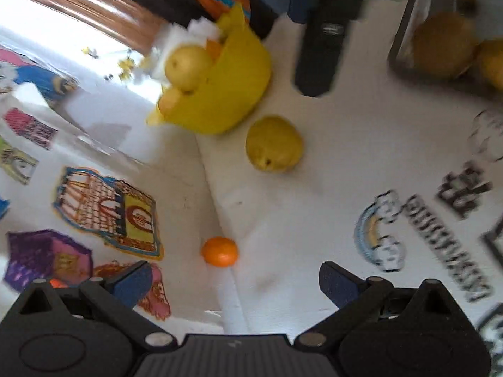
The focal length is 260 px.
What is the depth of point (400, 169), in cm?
16.0
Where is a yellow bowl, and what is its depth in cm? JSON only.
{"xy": [229, 96], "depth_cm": 29.7}
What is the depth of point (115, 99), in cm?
34.1
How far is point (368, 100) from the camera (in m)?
0.20
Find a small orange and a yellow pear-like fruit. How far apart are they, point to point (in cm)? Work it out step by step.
Small orange: pixel (219, 251), depth ≈ 24.2 cm
Yellow pear-like fruit: pixel (274, 143), depth ≈ 22.0 cm
Difference in the image plane ≈ 10.8 cm
Depth difference = 24.2 - 22.0 = 2.2 cm
Total distance = √(difference in the image plane² + depth difference²) = √(10.8² + 2.2²) = 11.0 cm
